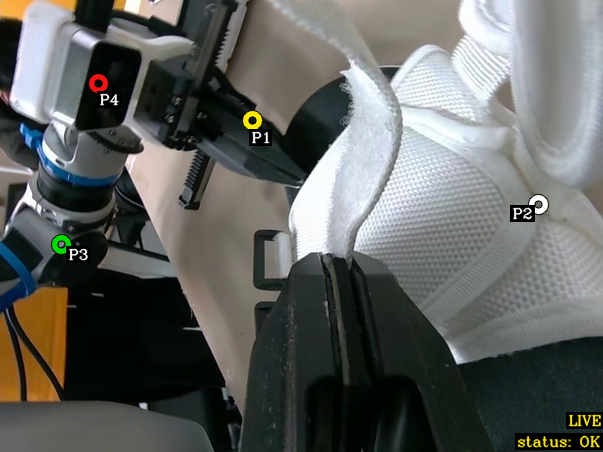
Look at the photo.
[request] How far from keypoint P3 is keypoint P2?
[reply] Approximately 32.6 centimetres
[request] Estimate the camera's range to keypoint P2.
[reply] Approximately 10.1 centimetres
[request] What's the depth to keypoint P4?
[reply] Approximately 16.0 centimetres
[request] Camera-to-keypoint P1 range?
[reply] Approximately 18.2 centimetres
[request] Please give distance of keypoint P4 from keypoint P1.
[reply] Approximately 6.9 centimetres
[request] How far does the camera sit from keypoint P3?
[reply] Approximately 29.5 centimetres
